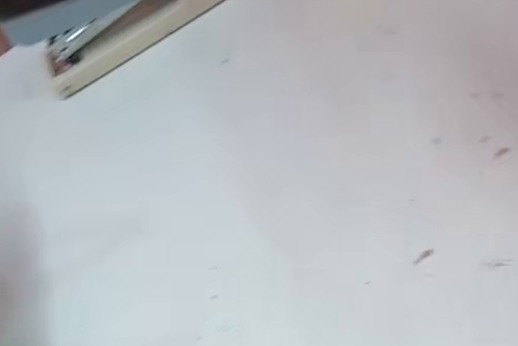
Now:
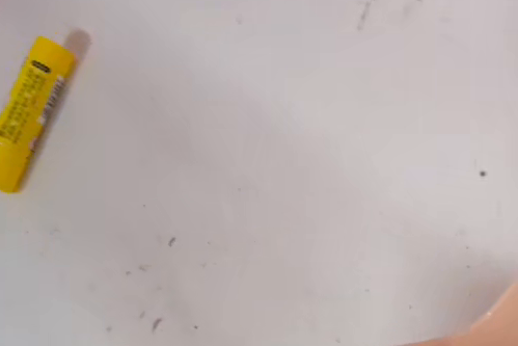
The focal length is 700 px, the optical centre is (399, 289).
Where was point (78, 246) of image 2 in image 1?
[417, 53]
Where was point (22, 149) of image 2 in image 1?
out of view
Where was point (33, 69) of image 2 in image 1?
out of view
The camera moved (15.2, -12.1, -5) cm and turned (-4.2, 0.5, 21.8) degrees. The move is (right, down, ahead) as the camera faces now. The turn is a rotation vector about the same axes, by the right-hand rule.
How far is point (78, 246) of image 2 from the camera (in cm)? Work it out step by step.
Match in image 1: (417, 53)
Lens distortion: small, but non-square pixels can throw off triangulation
Depth ≈ 43.2 cm
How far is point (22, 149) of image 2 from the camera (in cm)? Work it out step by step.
Match in image 1: out of view, so can't triangulate
Depth ≈ 45.6 cm
